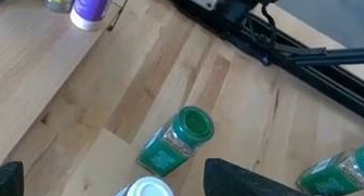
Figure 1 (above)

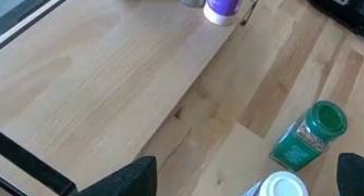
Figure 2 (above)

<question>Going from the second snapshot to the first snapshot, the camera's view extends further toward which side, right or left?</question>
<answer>Right.</answer>
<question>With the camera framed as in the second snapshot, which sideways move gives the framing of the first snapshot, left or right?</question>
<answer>Right.</answer>
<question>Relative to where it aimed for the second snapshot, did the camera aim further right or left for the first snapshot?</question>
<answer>Right.</answer>
